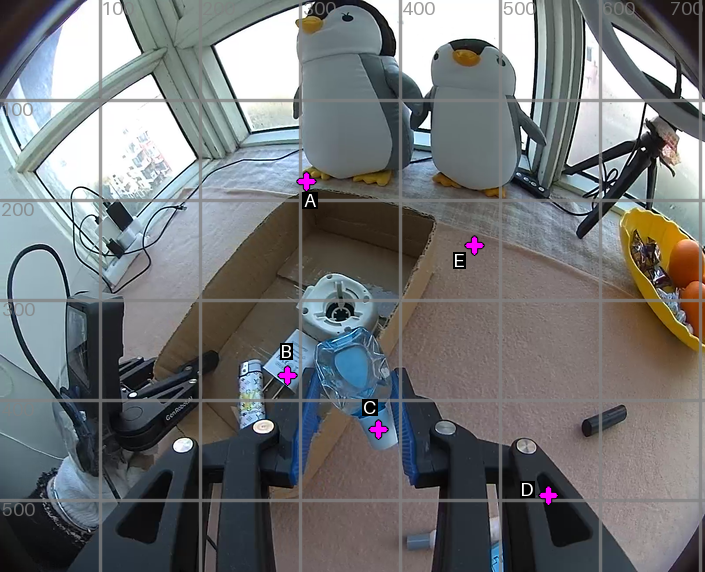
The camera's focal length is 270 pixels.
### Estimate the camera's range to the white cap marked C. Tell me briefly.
Depth: 111 millimeters.

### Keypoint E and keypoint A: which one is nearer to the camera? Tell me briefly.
Keypoint E is closest.

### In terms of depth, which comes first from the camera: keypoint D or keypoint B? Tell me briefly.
Keypoint D, it seems.

